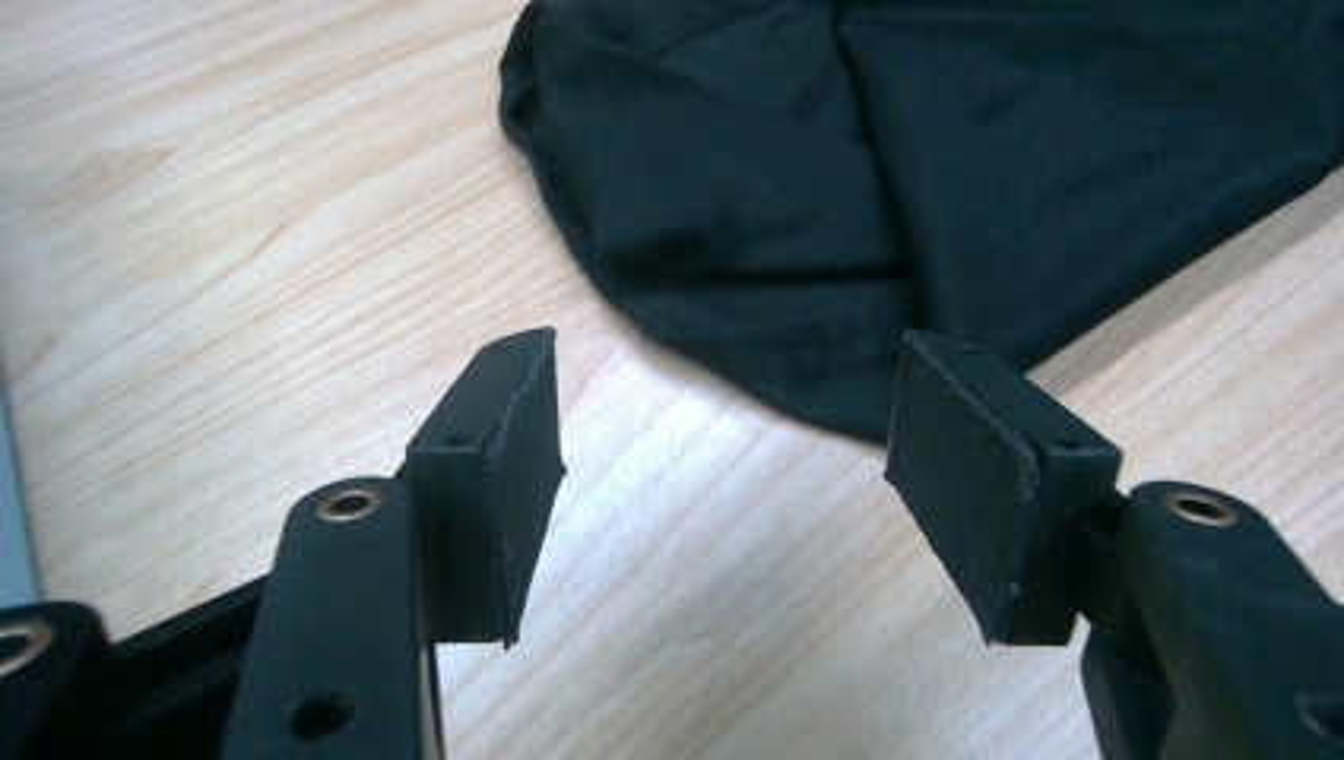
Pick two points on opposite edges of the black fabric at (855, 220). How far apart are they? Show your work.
True span ≈ 17.9 cm
Edge pixels: (556, 220), (1253, 220)
Span in the image = 1253 - 556 = 697 px
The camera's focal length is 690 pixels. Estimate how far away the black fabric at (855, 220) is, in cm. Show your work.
Depth = focal length · true span / span in the image = 690 · 17.9 / 697 = 17.7 cm
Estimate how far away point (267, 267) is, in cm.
19.2
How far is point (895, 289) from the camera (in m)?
0.17
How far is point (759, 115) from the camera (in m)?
0.19
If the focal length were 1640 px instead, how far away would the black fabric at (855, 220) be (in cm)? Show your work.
Depth = focal length · true span / span in the image = 1640 · 17.9 / 697 = 42.1 cm
